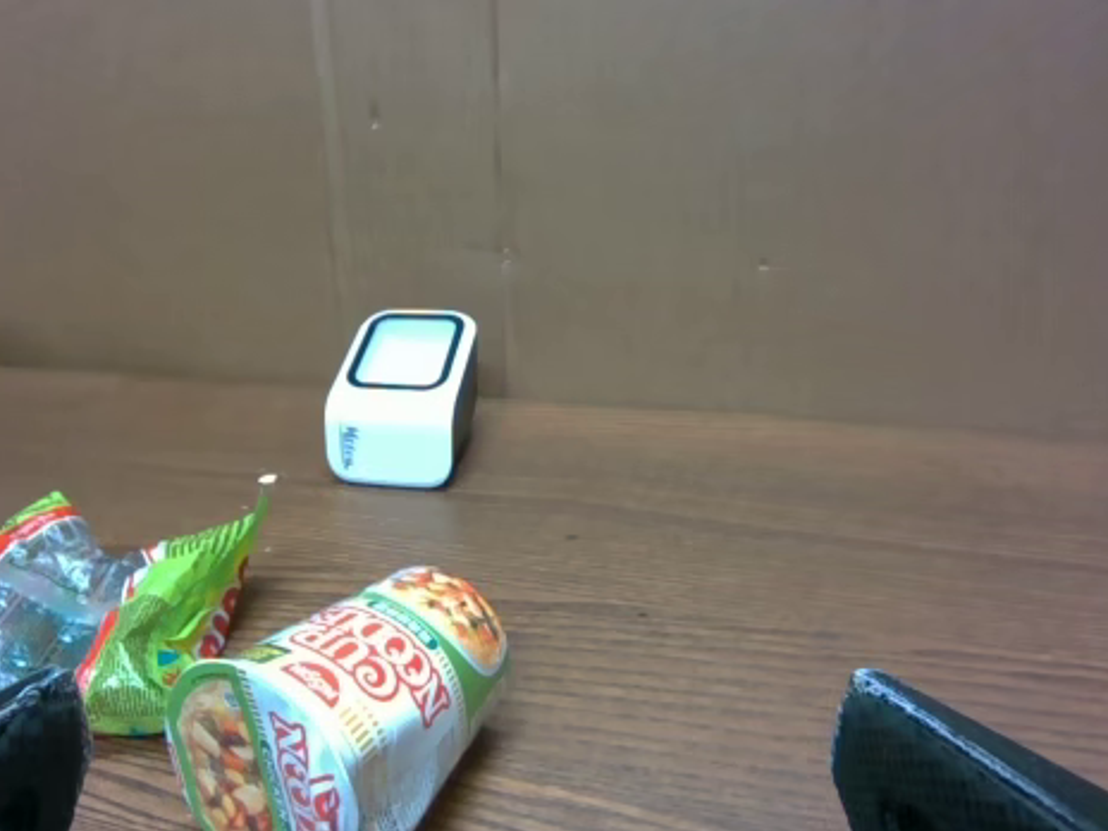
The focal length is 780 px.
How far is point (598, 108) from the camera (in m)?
0.551
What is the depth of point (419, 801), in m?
0.259
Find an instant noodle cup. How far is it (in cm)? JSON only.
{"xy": [323, 727], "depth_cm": 23.0}
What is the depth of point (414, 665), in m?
0.267
